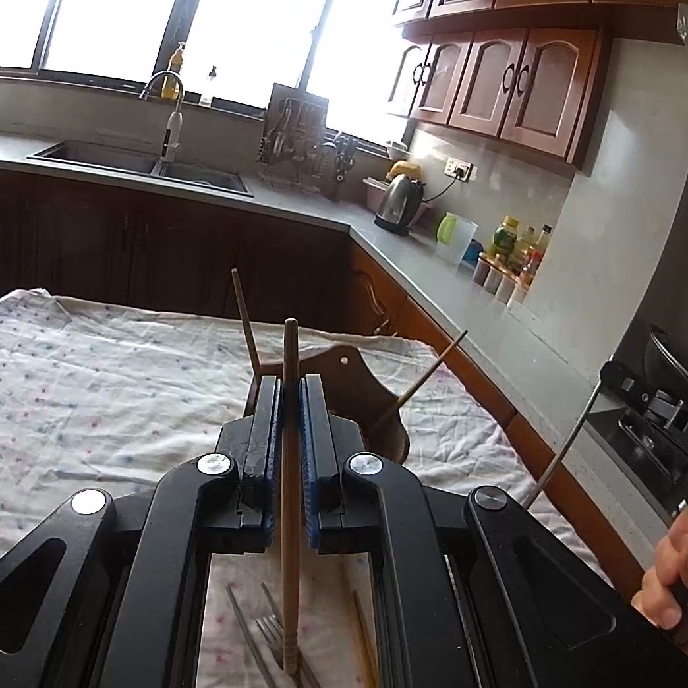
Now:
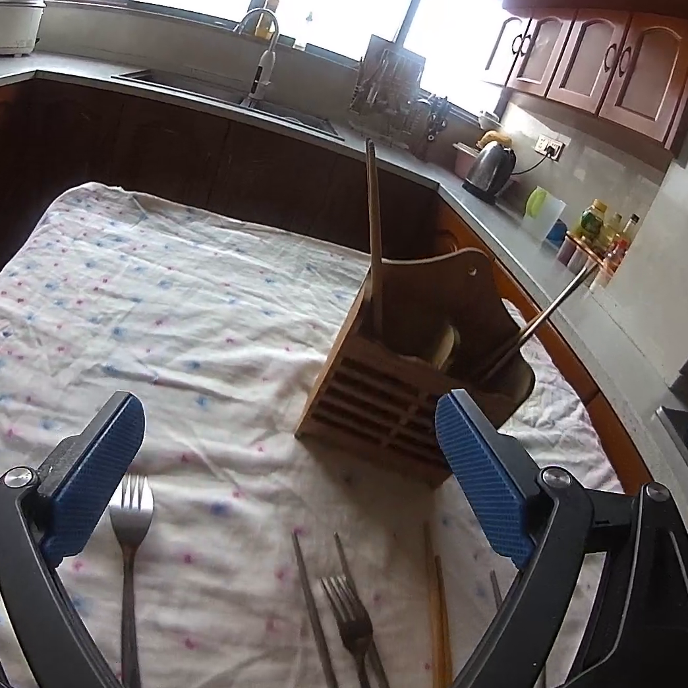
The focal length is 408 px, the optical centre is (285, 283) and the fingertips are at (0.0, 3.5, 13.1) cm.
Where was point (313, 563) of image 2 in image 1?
[247, 608]
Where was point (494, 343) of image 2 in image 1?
[374, 415]
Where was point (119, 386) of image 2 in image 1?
[71, 485]
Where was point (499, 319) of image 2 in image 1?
[375, 394]
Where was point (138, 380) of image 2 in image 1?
[85, 479]
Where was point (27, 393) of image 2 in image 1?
[0, 501]
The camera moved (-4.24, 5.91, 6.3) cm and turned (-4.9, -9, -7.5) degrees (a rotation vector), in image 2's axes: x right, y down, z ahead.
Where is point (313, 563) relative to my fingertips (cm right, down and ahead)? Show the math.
Same point in image 1: (247, 608)
Lens distortion: too large to triangulate
Depth ≈ 22.8 cm
Right of the camera ≈ 1.9 cm
Down from the camera ≈ 19.0 cm
Offset = (right, down, depth) − fingertips = (1.9, 19.0, 22.8) − (0.0, 3.5, 13.1) = (1.9, 15.5, 9.7) cm
Would the fingertips close on that exact spot? no
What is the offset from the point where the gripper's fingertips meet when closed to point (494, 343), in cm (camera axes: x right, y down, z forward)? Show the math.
Same point in image 1: (374, 415)
Lens distortion: too large to triangulate
Depth ≈ 30.0 cm
Right of the camera ≈ 17.1 cm
Down from the camera ≈ 4.9 cm
Offset = (right, down, depth) − fingertips = (17.1, 4.9, 30.0) − (0.0, 3.5, 13.1) = (17.1, 1.4, 16.9) cm
Would the fingertips close on that exact spot? no
